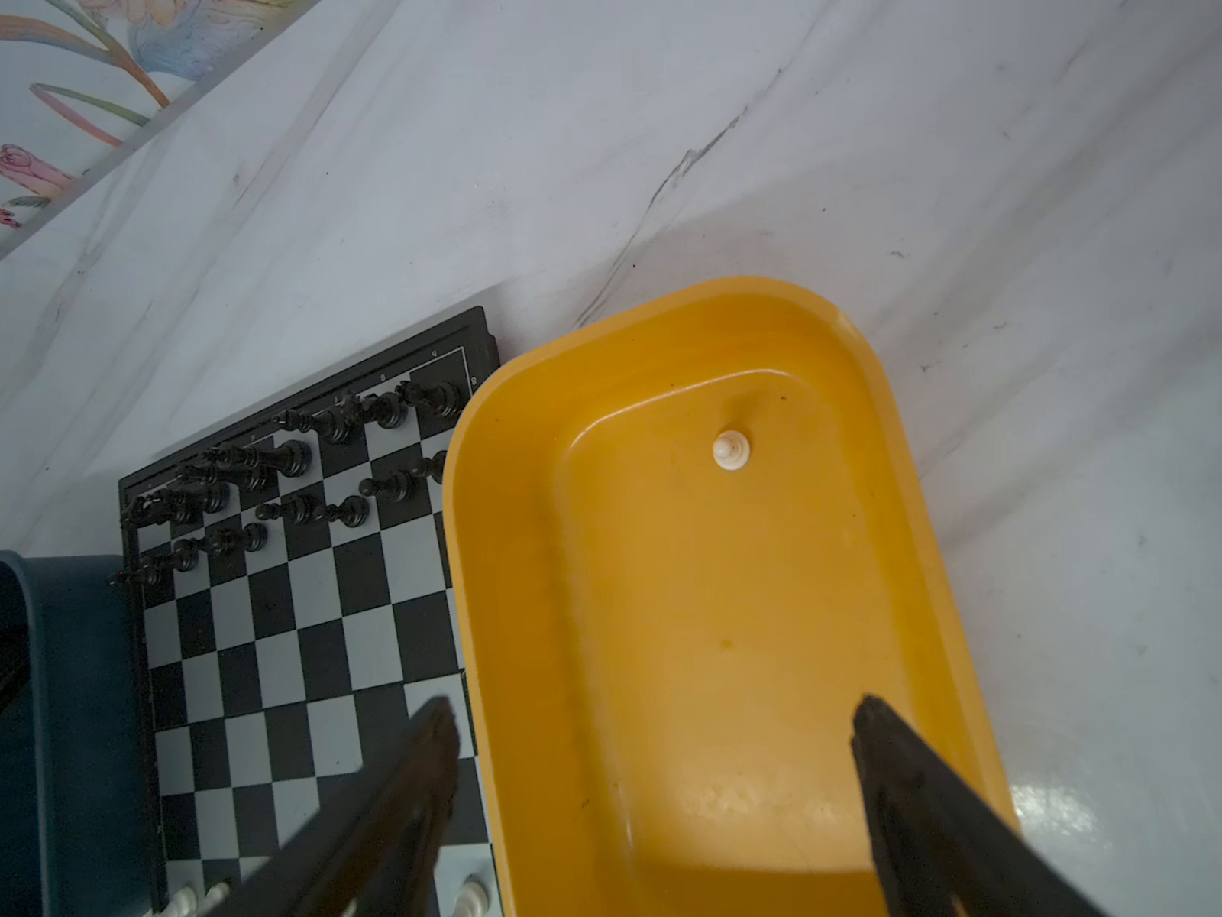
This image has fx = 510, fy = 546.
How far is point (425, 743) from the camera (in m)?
0.083
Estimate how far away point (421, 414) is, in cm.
26.3
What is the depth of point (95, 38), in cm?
37.9
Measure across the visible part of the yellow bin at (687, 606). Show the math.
Real size ~ 16.1 cm
Edges: (464, 650), (944, 573)
Size in the image = sqrt((944 - 464)**2 + (650 - 573)**2) = 486 px
